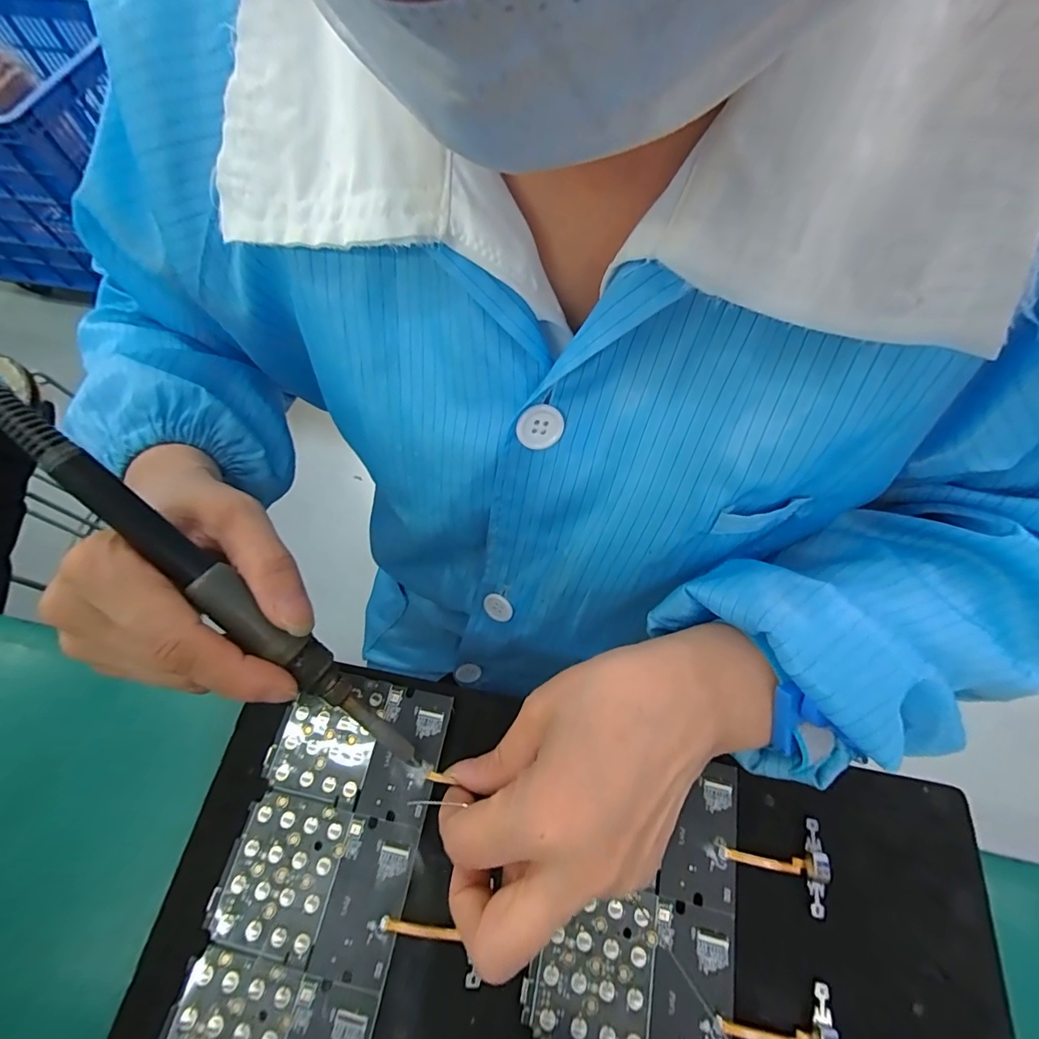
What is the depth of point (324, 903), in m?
0.20
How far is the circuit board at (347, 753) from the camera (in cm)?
22.1
